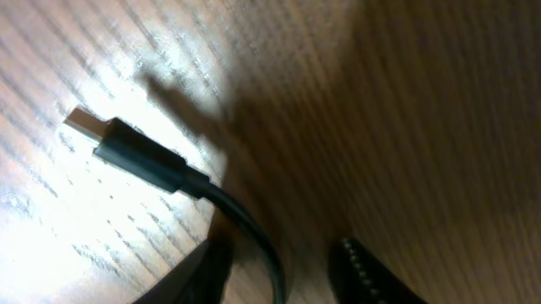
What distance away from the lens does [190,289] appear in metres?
0.068

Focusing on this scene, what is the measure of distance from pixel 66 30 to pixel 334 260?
0.319ft

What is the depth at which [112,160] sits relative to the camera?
63 millimetres

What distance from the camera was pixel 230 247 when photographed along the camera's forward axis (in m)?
0.096

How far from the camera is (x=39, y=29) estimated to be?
0.068m

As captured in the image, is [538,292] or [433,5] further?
[538,292]

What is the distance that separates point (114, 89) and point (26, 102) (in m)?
0.023

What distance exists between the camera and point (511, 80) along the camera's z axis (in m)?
0.074

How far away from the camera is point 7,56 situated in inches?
2.79

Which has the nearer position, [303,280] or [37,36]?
[37,36]

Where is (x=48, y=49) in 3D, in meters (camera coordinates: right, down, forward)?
(-0.052, -0.024, 0.070)

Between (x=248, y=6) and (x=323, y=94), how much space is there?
27mm

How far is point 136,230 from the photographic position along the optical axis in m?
0.093

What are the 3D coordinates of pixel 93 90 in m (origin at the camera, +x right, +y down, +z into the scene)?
(-0.044, -0.015, 0.075)

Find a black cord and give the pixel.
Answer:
(155, 166)

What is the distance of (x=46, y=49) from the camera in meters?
0.070

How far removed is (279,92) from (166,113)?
1.16 inches
